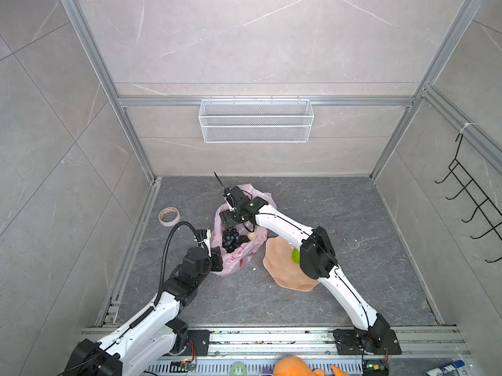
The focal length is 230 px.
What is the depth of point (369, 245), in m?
0.977
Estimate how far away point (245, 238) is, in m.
0.955
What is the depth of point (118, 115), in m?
0.957
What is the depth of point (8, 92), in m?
0.536
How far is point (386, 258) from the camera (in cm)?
94.3
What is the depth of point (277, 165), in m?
1.213
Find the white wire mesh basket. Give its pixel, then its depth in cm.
(223, 123), 95.5 cm
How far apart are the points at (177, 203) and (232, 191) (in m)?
0.445
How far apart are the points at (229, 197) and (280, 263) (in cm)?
34.1
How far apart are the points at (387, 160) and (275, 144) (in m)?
0.569
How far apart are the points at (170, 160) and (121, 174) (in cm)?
24.9
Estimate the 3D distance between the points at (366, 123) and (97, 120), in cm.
107.6
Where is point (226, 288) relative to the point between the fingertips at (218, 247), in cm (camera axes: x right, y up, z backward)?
2.6, -15.3, -0.8
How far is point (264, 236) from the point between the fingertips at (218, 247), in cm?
17.5
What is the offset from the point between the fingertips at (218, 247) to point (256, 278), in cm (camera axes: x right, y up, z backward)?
14.0, -12.4, -2.9
